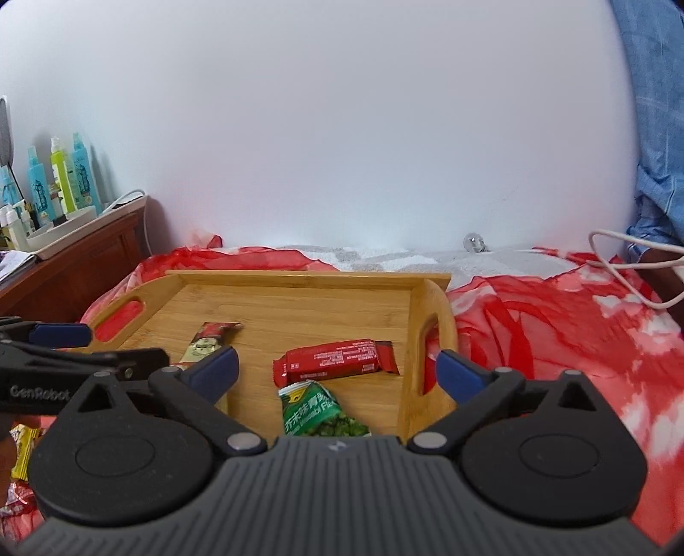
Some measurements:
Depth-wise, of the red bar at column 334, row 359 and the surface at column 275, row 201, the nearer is the red bar at column 334, row 359.
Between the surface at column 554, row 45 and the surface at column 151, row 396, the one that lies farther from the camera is the surface at column 554, row 45.
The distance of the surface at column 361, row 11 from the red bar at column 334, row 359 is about 47.6 cm.
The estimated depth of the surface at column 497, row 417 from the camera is 6.9 cm.
